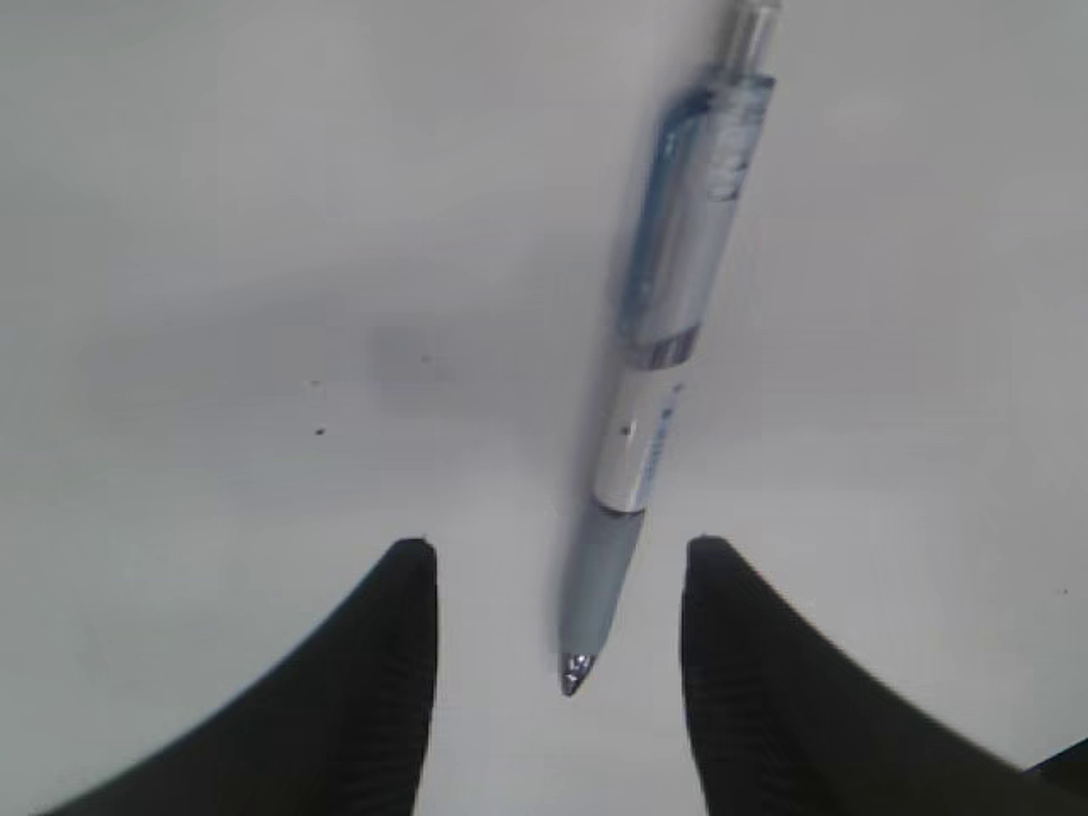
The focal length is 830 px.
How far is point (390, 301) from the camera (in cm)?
15.7
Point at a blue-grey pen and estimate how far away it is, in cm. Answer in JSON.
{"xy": [708, 136], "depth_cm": 13.7}
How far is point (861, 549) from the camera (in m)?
0.187
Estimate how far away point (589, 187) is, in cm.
14.8
